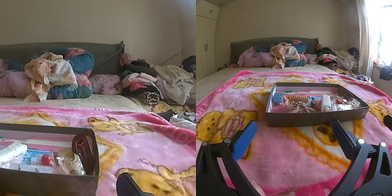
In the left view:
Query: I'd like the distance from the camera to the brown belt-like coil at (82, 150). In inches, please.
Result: 11.5in
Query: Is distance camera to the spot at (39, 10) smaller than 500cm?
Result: yes
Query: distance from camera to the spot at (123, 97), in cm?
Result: 157.8cm
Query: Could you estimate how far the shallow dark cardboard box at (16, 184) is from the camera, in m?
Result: 0.190m
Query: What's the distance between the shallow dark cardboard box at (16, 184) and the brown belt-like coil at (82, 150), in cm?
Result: 12.8cm
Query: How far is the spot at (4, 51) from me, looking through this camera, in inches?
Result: 81.0in
